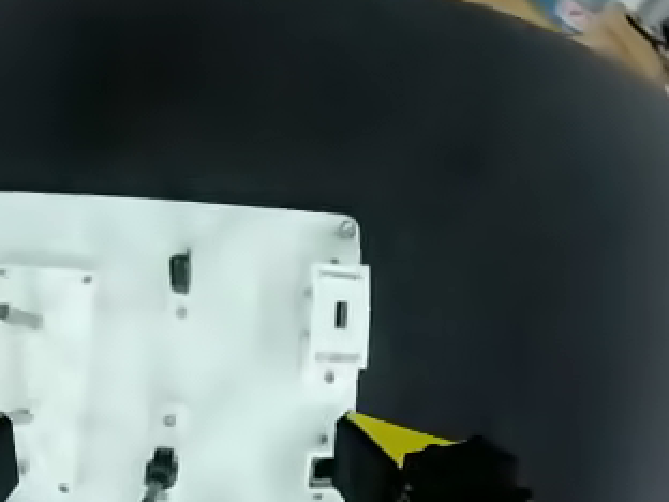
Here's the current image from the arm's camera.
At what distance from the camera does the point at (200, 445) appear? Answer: 7.8 in.
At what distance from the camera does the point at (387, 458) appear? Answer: 3.4 in.
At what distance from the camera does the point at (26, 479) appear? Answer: 6.5 in.
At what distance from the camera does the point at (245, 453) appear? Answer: 8.0 in.
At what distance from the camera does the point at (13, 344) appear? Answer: 7.2 in.
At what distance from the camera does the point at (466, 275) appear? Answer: 10.6 in.
